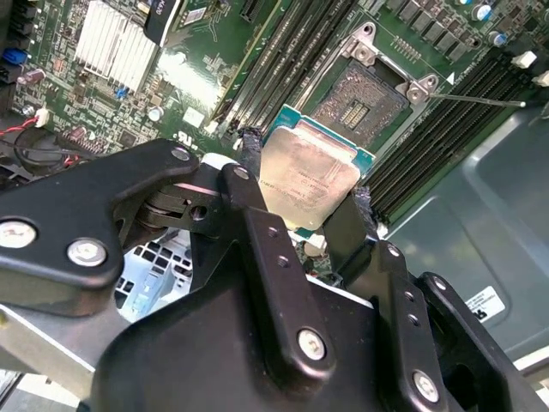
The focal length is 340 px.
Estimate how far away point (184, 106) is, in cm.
24.8
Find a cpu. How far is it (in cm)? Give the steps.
Pixel: (309, 176)
Opposite edges: (261, 149), (343, 198)
Apparent size = sqrt((343 - 261)^2 + (198 - 149)^2) = 96 px
True size: about 4.2 cm
Depth = focal length * true size / apparent size = 340 * 4.2 / 96 = 14.9 cm
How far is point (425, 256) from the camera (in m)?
0.244
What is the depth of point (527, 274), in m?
0.175
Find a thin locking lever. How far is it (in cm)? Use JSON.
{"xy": [477, 99], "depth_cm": 23.0}
